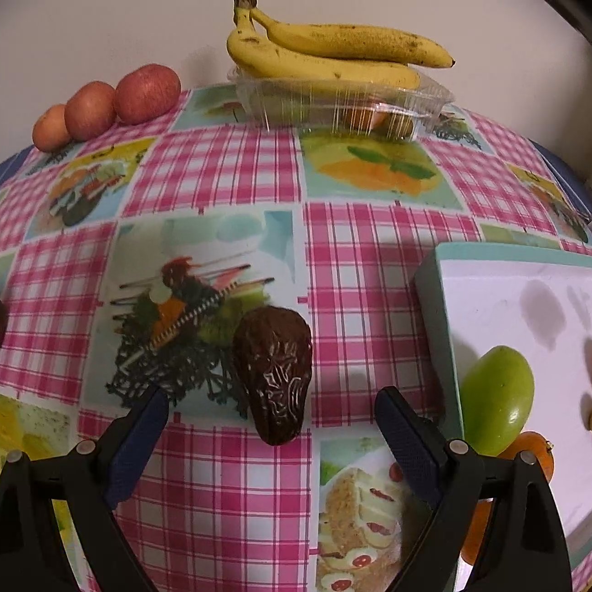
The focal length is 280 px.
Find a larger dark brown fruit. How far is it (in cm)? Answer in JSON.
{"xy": [272, 340], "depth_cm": 10.1}
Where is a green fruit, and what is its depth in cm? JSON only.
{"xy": [497, 391], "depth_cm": 7.9}
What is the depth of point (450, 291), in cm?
13.0
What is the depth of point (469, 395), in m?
0.089
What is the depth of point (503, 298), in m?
0.126
